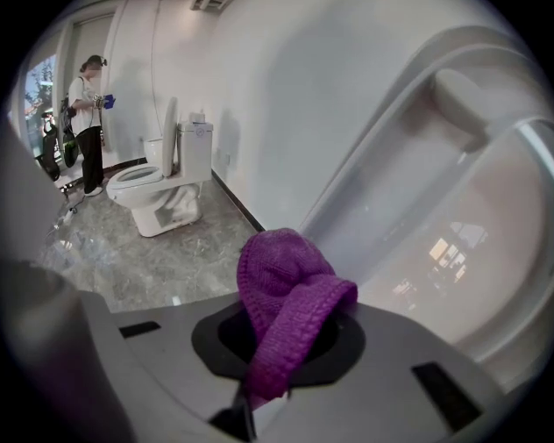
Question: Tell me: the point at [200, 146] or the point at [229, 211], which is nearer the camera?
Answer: point at [200, 146]

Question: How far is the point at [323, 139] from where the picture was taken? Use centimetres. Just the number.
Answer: 45.3

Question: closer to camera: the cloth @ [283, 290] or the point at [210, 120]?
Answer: cloth @ [283, 290]

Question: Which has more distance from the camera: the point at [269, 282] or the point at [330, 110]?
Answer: point at [330, 110]

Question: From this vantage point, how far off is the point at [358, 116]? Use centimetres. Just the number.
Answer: 32.6

